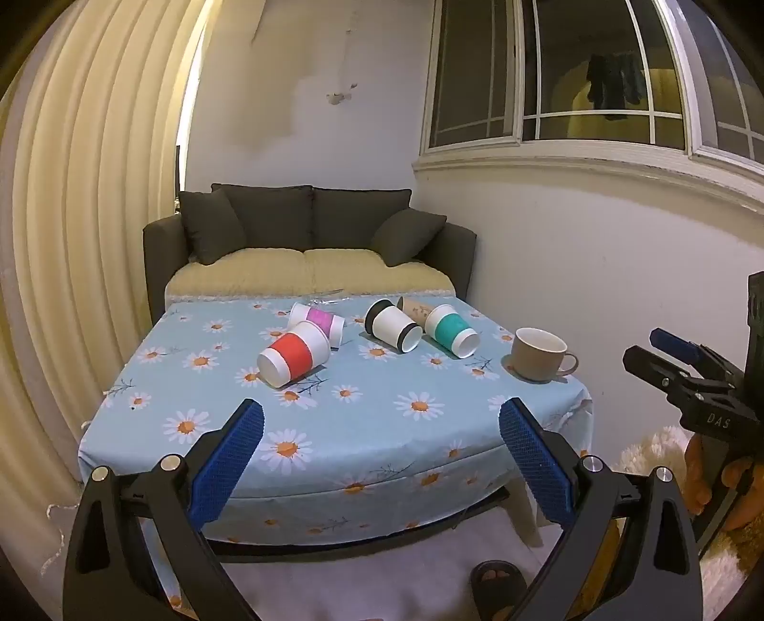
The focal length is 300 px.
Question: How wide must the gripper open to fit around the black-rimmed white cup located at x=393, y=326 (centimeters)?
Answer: ~6.5 centimeters.

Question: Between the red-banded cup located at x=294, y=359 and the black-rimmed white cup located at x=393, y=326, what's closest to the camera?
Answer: The red-banded cup.

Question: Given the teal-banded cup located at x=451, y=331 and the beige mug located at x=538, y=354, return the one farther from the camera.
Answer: The teal-banded cup.

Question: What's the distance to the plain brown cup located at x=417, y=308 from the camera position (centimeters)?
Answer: ~59.2 centimeters.

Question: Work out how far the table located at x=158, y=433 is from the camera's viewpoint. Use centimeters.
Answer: ~26.0 centimeters.

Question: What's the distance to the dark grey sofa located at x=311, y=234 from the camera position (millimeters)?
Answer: ~1483 millimeters.

